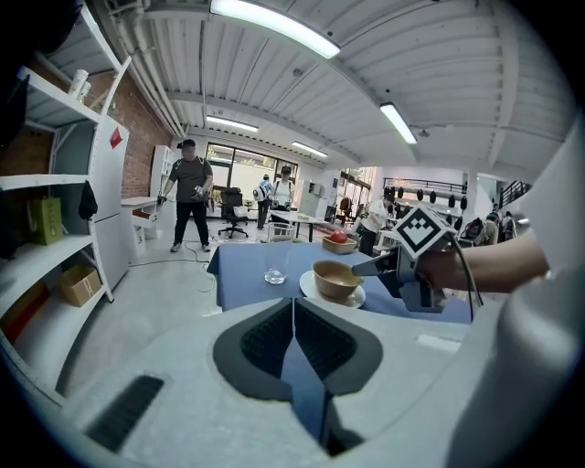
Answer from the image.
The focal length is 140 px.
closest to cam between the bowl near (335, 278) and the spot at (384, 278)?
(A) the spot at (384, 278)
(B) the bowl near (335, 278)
(A)
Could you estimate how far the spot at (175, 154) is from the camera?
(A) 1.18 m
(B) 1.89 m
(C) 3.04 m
(C)
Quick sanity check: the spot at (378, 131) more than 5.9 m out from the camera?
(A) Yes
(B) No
(B)
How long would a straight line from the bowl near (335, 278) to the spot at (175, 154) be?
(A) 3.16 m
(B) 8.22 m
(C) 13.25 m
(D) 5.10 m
(D)
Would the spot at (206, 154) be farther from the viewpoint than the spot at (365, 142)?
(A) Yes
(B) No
(A)
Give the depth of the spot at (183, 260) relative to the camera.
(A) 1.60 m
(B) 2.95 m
(A)
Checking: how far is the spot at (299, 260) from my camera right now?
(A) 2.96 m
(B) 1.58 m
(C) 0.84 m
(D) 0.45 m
(D)
